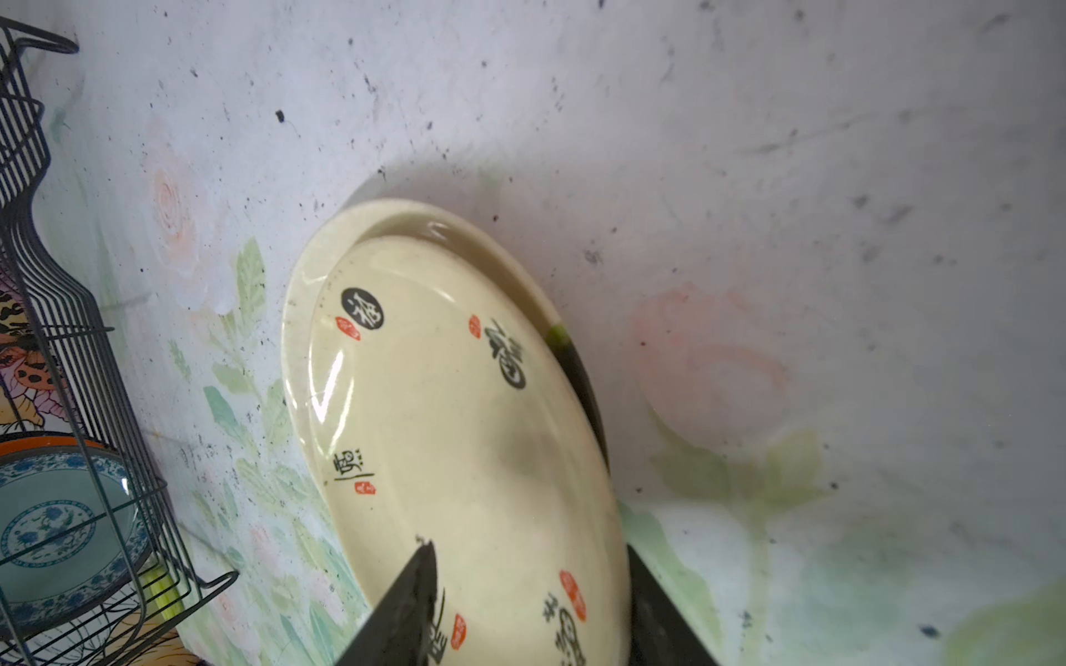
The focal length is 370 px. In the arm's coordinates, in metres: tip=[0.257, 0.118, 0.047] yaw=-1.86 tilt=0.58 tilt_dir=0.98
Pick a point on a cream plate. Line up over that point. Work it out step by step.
Cream plate: at (462, 431)
Spot straight below the gripper: (576, 485)
Offset right in the picture ~ -0.036 m
Offset up in the picture ~ 0.015 m
Picture right, in the arm's axes = (cos(yaw), sin(yaw)) = (cos(-1.86), sin(-1.86)) = (-0.285, -0.958)
Picture up, in the arm's axes = (-sin(yaw), cos(yaw)) = (0.958, -0.285)
Move = offset right * picture right + offset up * picture up = -0.036 * (-0.285, -0.958) + 0.015 * (0.958, -0.285) = (0.025, 0.030) m
Goal = tip + move = (0.257, 0.118) + (0.025, 0.030) = (0.282, 0.148) m
Length of the move = sqrt(0.025**2 + 0.030**2) = 0.039 m
Already lined up (within 0.02 m)? 0.039 >= 0.02, so no
